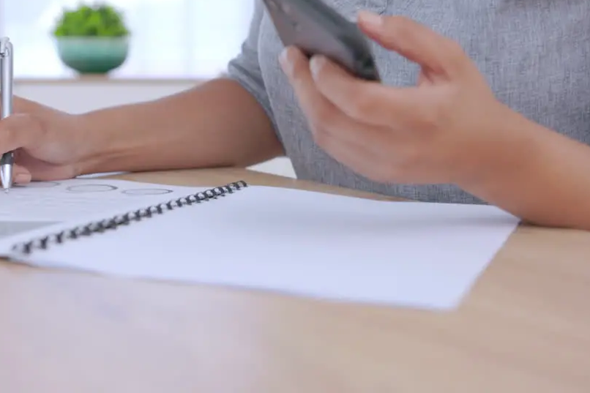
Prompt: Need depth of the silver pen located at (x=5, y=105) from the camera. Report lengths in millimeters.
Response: 1289 millimeters

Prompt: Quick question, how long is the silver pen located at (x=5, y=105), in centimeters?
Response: 14.2 centimeters

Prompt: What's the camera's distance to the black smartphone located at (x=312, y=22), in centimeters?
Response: 89.5 centimeters

